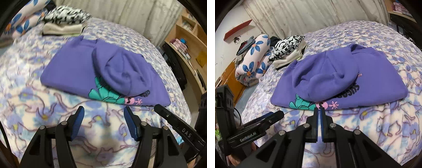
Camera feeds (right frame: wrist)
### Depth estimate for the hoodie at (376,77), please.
Looks like 18.5 centimetres.

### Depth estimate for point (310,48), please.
Looks like 58.2 centimetres.

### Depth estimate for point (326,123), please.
Looks like 8.4 centimetres.

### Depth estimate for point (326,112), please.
Looks like 20.4 centimetres.

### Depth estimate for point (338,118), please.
Looks like 17.9 centimetres.

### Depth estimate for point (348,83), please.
Looks like 18.7 centimetres.

